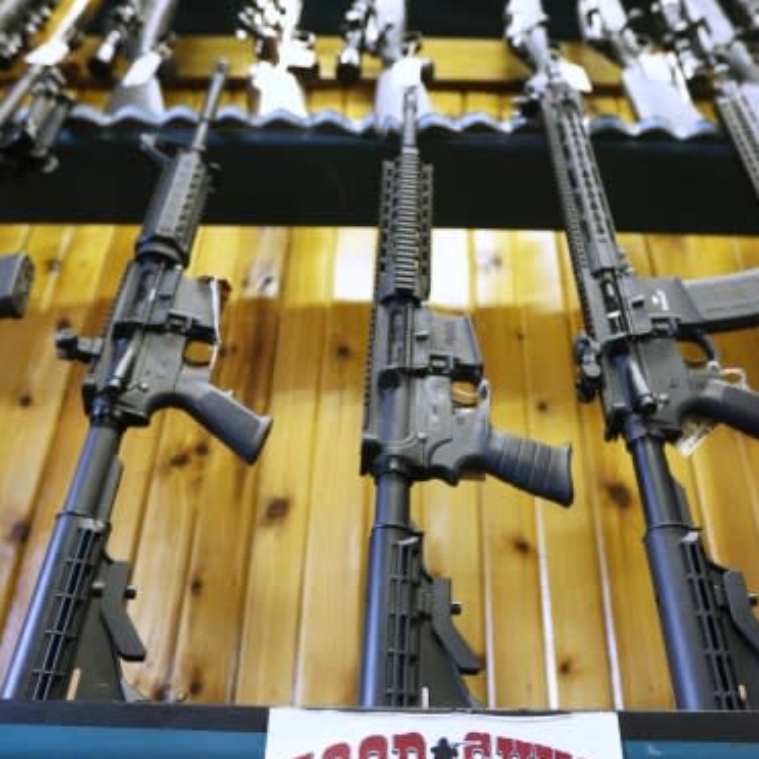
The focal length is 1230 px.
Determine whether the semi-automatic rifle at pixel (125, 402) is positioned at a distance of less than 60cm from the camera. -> No.
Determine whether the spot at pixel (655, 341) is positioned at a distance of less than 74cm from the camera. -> No.
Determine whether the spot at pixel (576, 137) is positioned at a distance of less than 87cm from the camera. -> No.
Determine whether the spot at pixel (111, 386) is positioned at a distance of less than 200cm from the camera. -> Yes.
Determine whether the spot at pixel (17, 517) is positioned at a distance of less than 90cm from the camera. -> No.
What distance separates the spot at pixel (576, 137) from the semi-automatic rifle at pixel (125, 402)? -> 76.1cm.
